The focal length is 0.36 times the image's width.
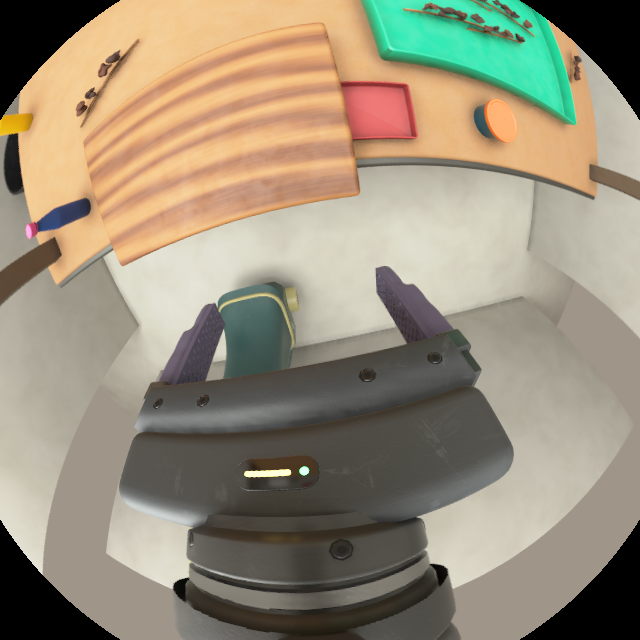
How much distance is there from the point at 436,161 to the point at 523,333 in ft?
5.37

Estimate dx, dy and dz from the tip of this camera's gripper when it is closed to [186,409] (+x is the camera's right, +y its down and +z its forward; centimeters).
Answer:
(-2.5, 4.4, -9.2)

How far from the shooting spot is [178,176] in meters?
0.26

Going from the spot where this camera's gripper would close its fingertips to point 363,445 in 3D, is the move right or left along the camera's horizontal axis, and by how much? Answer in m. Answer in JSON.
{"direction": "right", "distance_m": 0.026}

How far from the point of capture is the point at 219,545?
2.3 cm

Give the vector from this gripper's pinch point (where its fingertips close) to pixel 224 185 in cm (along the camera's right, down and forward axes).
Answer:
(-12.8, -18.8, 13.1)

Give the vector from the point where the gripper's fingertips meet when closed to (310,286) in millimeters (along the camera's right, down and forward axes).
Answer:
(-40, -183, 1185)

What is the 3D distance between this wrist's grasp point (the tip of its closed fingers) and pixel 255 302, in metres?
0.93

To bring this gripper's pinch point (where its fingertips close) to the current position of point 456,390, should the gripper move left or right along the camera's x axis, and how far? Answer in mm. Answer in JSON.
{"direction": "right", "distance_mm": 52}

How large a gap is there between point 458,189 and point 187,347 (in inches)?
59.55

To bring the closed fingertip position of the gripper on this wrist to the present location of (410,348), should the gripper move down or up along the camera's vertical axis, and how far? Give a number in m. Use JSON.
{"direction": "down", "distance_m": 0.024}

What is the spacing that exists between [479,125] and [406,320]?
48.9 cm

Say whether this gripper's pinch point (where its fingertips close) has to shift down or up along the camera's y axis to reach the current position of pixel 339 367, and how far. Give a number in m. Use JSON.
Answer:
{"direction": "down", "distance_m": 0.029}

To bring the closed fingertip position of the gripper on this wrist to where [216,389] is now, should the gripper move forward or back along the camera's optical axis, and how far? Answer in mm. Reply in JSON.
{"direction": "back", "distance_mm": 86}

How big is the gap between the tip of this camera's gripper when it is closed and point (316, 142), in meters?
0.25

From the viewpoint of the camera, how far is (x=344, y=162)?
26.8 cm

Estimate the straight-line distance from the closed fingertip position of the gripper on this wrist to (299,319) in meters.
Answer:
1.32

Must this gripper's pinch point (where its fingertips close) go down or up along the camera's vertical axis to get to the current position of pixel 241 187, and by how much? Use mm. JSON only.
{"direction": "up", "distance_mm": 182}

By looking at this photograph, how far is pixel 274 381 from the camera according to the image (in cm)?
6.4

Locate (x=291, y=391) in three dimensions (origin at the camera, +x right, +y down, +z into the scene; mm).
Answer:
(-8, 20, 60)
